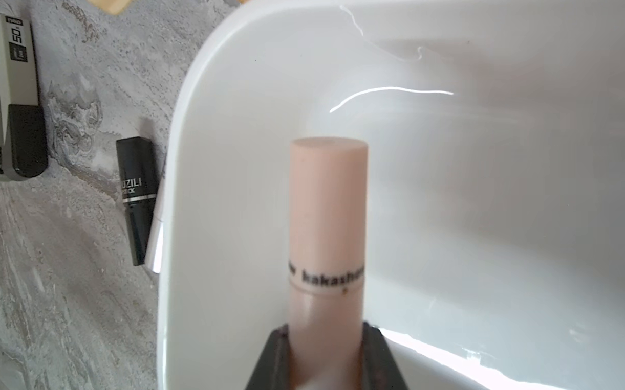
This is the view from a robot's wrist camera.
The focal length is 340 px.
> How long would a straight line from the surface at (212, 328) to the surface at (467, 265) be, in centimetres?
10 cm
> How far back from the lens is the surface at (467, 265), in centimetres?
13 cm
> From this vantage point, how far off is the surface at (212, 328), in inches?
6 in
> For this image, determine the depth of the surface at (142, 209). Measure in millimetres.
228 mm
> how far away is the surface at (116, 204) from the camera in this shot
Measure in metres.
0.28 m
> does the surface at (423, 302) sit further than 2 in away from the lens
yes
